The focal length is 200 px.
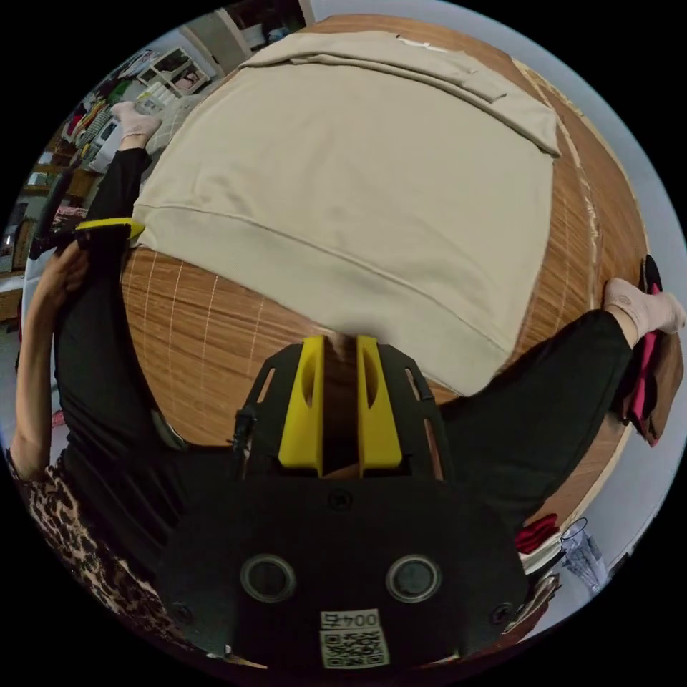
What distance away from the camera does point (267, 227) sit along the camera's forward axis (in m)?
0.184

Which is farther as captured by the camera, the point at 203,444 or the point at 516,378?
the point at 203,444

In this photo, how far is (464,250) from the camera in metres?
0.172

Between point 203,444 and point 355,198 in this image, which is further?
point 203,444

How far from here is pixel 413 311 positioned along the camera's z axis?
0.193 meters

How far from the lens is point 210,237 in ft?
0.618

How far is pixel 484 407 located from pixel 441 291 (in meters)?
0.144

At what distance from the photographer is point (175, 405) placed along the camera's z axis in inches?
9.85

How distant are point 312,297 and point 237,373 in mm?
132

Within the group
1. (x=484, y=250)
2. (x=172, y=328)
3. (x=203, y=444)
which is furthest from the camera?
(x=203, y=444)

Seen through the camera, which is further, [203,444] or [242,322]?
[203,444]

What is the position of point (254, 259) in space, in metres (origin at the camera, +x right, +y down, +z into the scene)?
(-0.098, -0.096, 0.192)

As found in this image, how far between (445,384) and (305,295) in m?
0.182

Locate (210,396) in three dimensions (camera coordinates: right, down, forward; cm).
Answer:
(-18.6, 6.7, 23.7)

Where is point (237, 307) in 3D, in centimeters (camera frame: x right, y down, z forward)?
(-12.3, -4.7, 20.7)

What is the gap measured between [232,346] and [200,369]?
0.068 metres

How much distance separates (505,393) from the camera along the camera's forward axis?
19.3 cm

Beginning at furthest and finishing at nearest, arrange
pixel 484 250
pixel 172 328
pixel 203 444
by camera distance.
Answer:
pixel 203 444 > pixel 172 328 > pixel 484 250

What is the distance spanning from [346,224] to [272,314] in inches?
4.81

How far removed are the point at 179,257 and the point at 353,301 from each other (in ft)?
0.791

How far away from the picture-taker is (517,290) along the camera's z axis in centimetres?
17.2

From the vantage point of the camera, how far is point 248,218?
183 millimetres

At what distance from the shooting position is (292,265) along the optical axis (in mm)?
192
